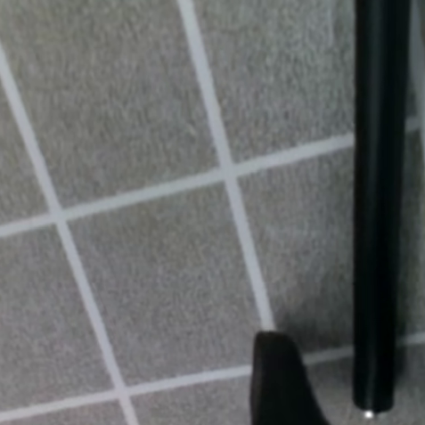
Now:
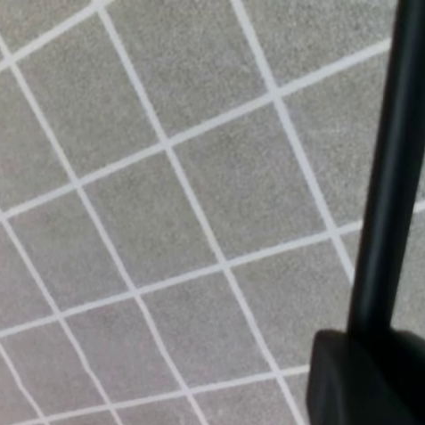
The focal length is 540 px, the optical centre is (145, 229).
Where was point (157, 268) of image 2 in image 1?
[22, 388]
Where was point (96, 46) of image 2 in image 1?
out of view
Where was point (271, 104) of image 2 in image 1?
[221, 185]
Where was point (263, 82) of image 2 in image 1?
[214, 152]
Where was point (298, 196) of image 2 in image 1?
[238, 311]
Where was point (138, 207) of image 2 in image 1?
[4, 300]
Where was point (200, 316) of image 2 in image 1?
out of view
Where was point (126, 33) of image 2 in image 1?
[16, 43]
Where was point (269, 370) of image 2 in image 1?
out of view
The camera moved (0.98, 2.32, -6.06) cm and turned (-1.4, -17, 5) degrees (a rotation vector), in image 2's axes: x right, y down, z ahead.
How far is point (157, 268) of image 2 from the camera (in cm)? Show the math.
Same point in image 1: (22, 388)
Lens distortion: small
With the camera's turn undone = (22, 388) rotated by (1.4, 17, -5) degrees = (198, 374)
Parallax in y = 374 − 268 = 106 px
Pixels from centre = 374 − 229 = 145 px
Depth = (focal length × move down − pixels from centre × move ahead) ÷ parallax = (540 × 2.32 − 145 × (-6.06)) ÷ 106 = (1252.8 − (-878.7)) ÷ 106 = 2131.5 ÷ 106 = 20.1 cm
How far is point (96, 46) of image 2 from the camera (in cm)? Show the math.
Same point in image 1: out of view, so can't triangulate
Depth by eye ≈ 17.9 cm
